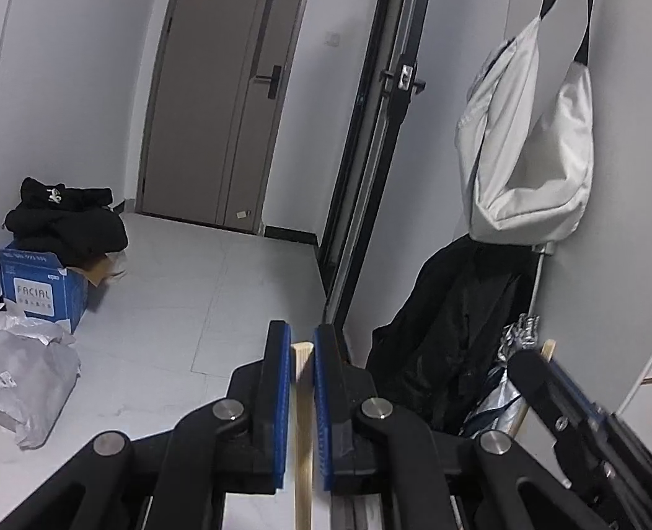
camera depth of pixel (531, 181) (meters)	0.4
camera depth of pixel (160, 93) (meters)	2.1
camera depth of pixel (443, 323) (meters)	0.5
